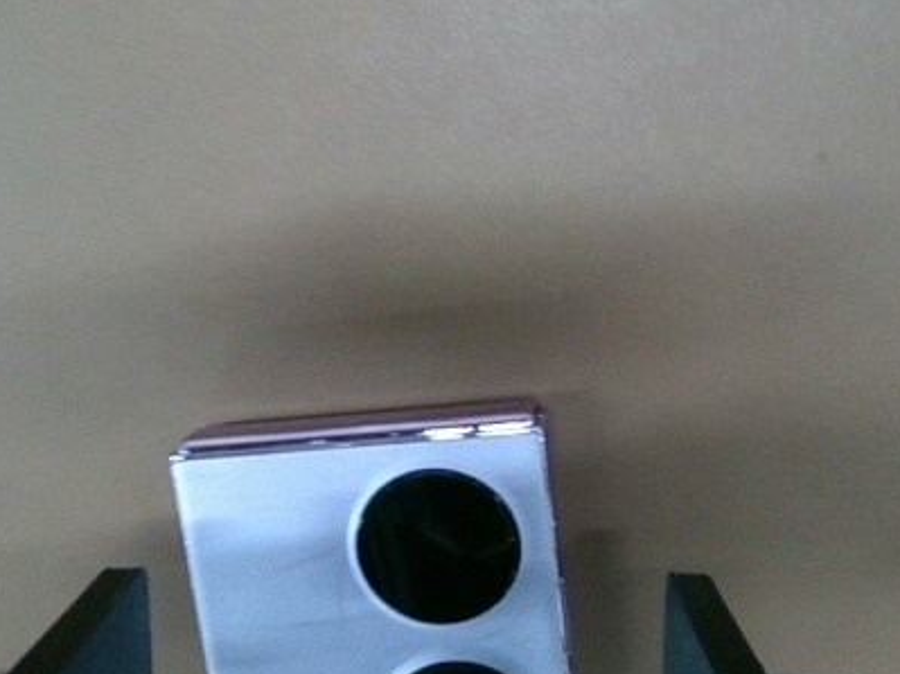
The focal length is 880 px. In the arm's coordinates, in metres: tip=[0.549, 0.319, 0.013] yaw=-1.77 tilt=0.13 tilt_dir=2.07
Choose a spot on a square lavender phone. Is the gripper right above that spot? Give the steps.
Square lavender phone: at (375, 551)
Going straight down, the gripper lands at: (414, 578)
Offset right in the image ≈ -0.007 m
Offset up in the image ≈ 0.006 m
Image right, in the arm's axes = (cos(yaw), sin(yaw)) = (cos(-1.77), sin(-1.77)) = (-0.198, -0.980)
Image up, in the arm's axes = (-sin(yaw), cos(yaw)) = (0.980, -0.198)
Move = offset right × image right + offset up × image up = -0.007 × (-0.198, -0.980) + 0.006 × (0.980, -0.198) = (0.007, 0.006) m
Target = tip + move = (0.549, 0.319) + (0.007, 0.006) = (0.556, 0.325) m
Distance to move = √(0.007² + 0.006²) = 0.009 m
Lined up (within 0.02 m)? 0.009 < 0.02, so yes
